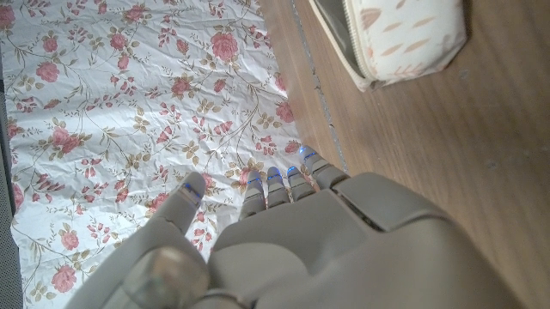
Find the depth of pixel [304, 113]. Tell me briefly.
It's roughly 43.0 centimeters from the lens.

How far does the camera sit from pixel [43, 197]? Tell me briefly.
The depth is 51.7 centimeters.

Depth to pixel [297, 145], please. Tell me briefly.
It's roughly 55.9 centimeters from the lens.

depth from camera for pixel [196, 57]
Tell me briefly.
Roughly 59.8 centimeters.

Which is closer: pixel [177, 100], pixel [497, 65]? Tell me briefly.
Pixel [497, 65] is the nearer one.

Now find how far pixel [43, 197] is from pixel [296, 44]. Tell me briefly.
About 73.6 centimeters, straight-line.

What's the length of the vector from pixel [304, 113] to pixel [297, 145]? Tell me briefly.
Close to 14.1 centimeters.

